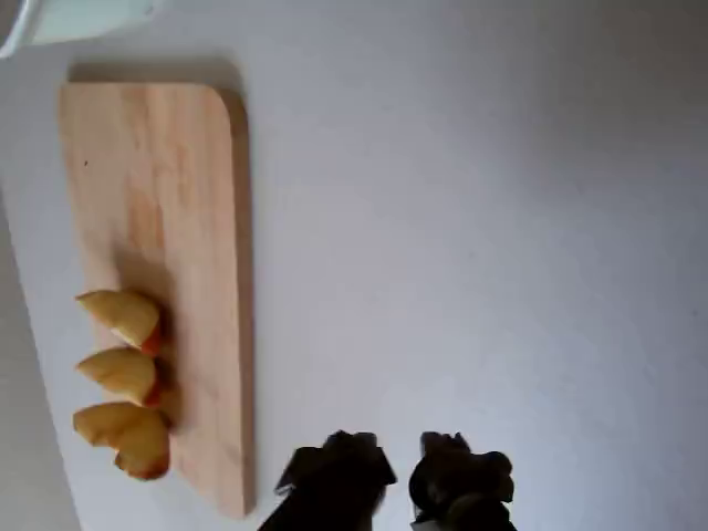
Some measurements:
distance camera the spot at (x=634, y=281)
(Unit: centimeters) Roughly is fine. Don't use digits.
Ten centimetres
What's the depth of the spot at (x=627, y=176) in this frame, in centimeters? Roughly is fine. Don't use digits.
Ten centimetres
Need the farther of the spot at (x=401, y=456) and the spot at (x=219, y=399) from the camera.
The spot at (x=219, y=399)
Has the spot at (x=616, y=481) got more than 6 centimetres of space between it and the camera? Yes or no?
Yes
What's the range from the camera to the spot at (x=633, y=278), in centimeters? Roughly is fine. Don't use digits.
Ten centimetres
